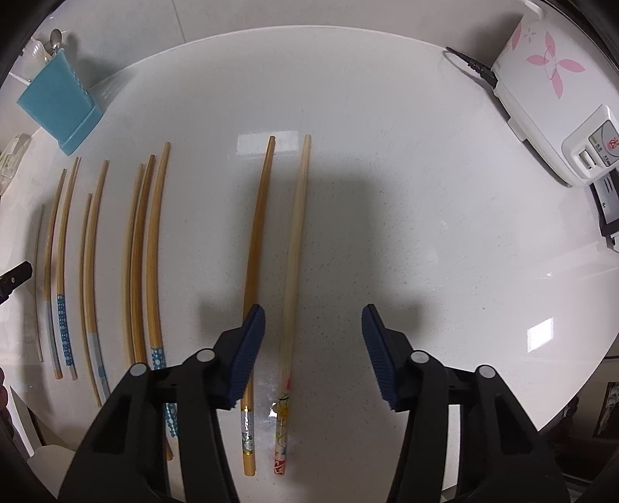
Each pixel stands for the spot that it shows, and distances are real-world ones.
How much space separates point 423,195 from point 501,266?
3.63 inches

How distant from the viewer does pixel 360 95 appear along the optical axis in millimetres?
189

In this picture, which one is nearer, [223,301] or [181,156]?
[223,301]

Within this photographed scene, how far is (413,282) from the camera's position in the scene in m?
0.148

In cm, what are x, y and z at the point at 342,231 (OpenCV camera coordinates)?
(1.8, -1.3, 15.4)

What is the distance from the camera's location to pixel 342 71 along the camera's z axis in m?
0.199

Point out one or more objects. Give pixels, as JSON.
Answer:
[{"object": "rice cooker", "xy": [542, 101]}]

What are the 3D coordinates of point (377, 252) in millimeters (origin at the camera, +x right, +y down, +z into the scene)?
(40, 0, 152)

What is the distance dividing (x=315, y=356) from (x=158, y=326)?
10.7cm

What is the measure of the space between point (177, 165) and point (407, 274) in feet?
0.632

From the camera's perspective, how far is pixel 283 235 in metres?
0.151

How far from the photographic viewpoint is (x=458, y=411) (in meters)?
0.124

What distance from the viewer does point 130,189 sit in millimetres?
155

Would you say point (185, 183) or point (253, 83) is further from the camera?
point (253, 83)

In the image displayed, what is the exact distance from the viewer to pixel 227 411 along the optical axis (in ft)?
0.395

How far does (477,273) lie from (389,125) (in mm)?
143

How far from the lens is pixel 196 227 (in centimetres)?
15.0

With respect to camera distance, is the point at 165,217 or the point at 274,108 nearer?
the point at 165,217
